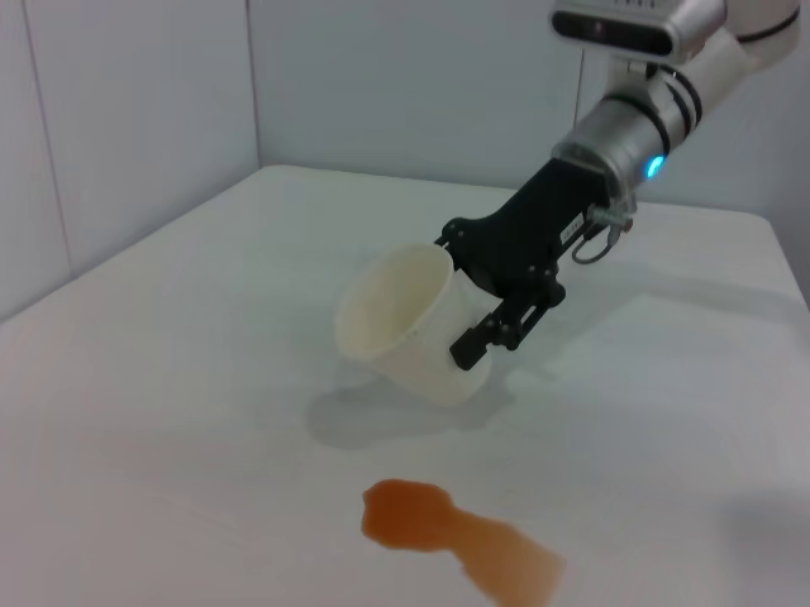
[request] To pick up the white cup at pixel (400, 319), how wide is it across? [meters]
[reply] 0.074m.
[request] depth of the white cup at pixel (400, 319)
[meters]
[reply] 0.458m.
